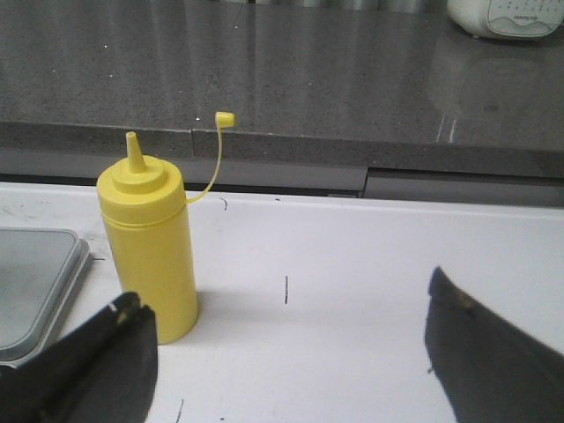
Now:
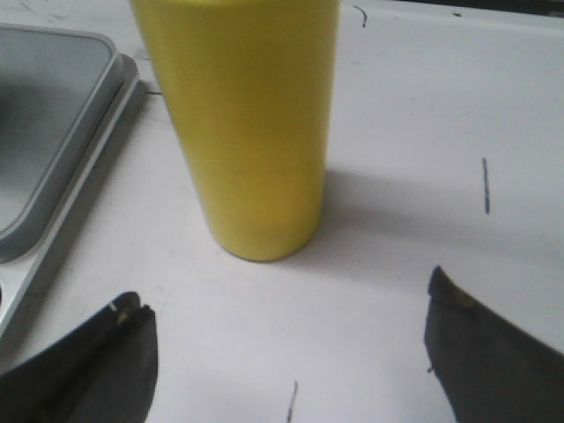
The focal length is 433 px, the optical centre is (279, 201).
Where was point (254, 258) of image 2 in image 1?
[159, 342]
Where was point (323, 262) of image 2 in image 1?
[199, 339]
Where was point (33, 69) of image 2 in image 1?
[28, 252]
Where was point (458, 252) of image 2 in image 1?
[270, 325]
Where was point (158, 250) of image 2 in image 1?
hidden
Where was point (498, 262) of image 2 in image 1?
[290, 327]
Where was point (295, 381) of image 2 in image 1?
[182, 398]
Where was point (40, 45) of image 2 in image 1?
[30, 238]
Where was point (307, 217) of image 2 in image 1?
[186, 313]
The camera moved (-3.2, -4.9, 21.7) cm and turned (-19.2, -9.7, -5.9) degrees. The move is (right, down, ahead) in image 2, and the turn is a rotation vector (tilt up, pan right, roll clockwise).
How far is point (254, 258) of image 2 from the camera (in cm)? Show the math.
Match in image 1: (159, 342)
Lens distortion: small
With the camera's turn undone = (159, 342) rotated by (19.2, 9.7, 5.9) degrees = (234, 182)
Parallax in y = 182 - 258 = -76 px
Pixels from centre = 182 - 201 = -19 px
Depth = (focal length * move down - pixels from centre * move ahead) / parallax = (433 * (-4.9) - (-19) * 21.7) / (-76) = (-2121.7 - (-412.3)) / (-76) = -1709.4 / (-76) = 22.5 cm
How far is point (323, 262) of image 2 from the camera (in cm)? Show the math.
Match in image 1: (199, 339)
Lens distortion: small
With the camera's turn undone = (199, 339) rotated by (19.2, 9.7, 5.9) degrees = (270, 184)
Parallax in y = 184 - 262 = -78 px
Pixels from centre = 184 - 201 = -17 px
Depth = (focal length * move down - pixels from centre * move ahead) / parallax = (433 * (-4.9) - (-17) * 21.7) / (-78) = (-2121.7 - (-368.9)) / (-78) = -1752.8 / (-78) = 22.5 cm
